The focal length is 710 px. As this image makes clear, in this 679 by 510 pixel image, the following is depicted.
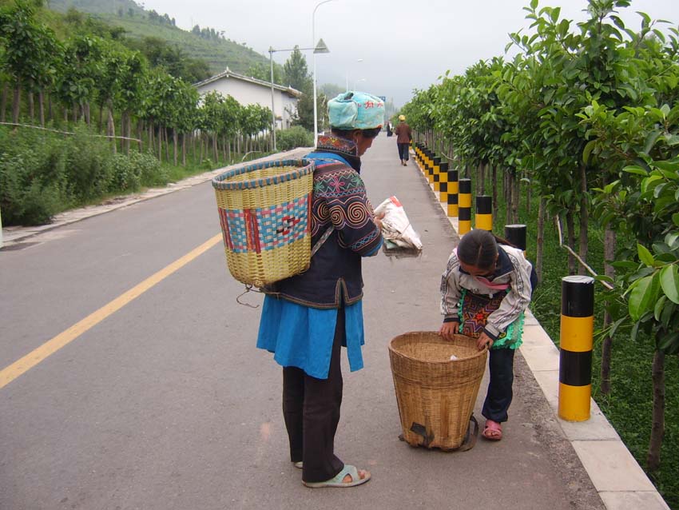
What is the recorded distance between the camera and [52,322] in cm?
650

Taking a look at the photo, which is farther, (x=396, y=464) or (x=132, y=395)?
(x=132, y=395)

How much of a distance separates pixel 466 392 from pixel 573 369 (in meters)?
0.76

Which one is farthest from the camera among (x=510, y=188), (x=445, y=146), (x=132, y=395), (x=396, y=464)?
(x=445, y=146)

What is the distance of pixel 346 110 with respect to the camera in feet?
10.7

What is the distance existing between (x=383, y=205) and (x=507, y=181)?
882 centimetres

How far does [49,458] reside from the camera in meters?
3.84

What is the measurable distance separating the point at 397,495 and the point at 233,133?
40.4 m

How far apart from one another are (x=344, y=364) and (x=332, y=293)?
2.15 m

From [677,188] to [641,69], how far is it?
3.24 m

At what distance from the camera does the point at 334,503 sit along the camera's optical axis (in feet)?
11.0

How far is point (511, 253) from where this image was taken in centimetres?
381

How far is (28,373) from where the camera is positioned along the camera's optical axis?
5.18 metres

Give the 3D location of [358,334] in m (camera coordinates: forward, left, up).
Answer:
(3.45, -0.09, -0.39)

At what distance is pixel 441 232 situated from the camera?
11.4m

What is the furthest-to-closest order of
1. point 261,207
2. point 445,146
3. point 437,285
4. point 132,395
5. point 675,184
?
point 445,146, point 437,285, point 132,395, point 261,207, point 675,184

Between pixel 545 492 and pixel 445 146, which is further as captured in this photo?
pixel 445 146

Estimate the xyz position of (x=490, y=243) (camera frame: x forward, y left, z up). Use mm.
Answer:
(3551, -759, 58)

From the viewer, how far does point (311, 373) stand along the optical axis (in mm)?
3281

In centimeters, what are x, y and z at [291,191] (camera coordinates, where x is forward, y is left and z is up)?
(306, 21, 27)

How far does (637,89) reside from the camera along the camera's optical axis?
17.1ft

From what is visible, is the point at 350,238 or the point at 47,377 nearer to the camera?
the point at 350,238

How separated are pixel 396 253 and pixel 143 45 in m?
61.4
